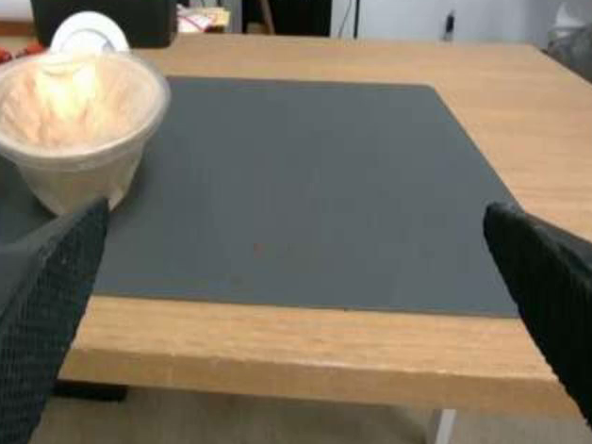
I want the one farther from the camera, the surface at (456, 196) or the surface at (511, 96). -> The surface at (511, 96).
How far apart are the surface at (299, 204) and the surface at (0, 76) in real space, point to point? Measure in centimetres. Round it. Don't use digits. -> Twenty-seven centimetres.
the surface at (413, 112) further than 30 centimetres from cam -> Yep.
